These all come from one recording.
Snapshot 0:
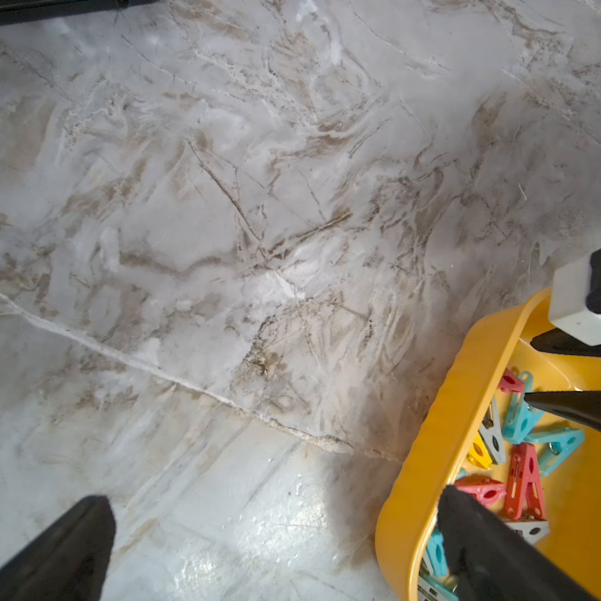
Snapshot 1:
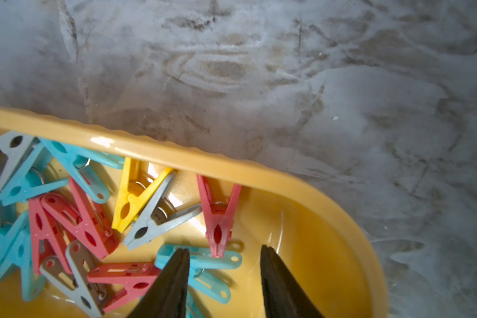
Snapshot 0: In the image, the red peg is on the right.
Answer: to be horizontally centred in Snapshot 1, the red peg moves right.
